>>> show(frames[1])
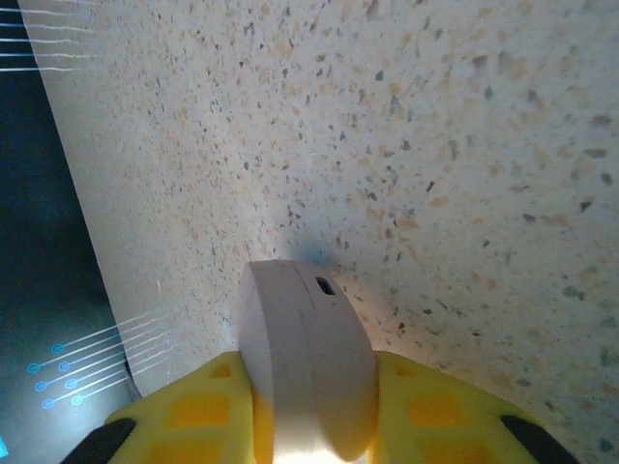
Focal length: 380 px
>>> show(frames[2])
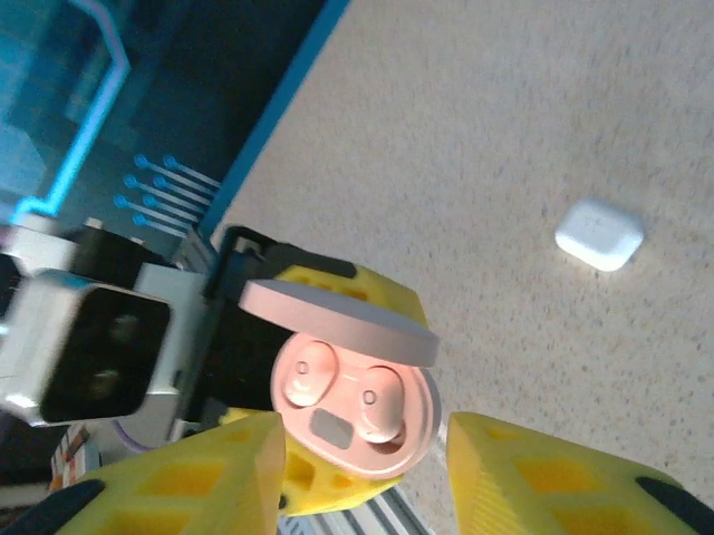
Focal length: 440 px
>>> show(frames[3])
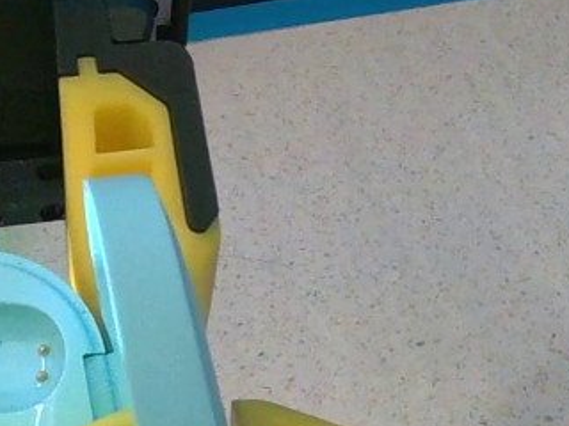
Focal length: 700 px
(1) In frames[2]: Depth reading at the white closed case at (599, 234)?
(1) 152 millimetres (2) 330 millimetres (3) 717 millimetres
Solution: 2
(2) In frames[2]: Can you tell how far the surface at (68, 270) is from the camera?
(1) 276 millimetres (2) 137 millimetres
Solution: 2
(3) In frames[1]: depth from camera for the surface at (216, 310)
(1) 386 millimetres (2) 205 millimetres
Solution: 2
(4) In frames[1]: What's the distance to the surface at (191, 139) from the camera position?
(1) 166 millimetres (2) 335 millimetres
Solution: 1
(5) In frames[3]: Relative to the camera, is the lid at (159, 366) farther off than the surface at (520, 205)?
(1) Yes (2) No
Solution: 2
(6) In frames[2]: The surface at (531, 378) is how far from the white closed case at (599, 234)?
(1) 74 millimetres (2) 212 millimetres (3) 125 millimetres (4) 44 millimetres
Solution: 3
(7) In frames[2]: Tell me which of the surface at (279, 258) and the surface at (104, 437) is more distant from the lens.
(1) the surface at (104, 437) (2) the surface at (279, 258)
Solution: 1
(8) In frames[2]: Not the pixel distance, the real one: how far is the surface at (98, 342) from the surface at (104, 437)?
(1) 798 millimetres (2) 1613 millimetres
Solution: 1
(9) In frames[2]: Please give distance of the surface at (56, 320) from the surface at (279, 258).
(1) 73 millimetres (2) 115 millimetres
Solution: 1
